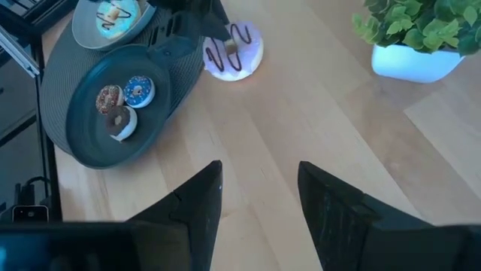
### Along the approach vector, what's the offset from the TCP to the dark plate seen at (89, 147) in centimeters?
I'd say 23.7 cm.

### distance left right from fingers to the dark plate seen at (89, 147) in centimeters?
That's 23.6 cm left.

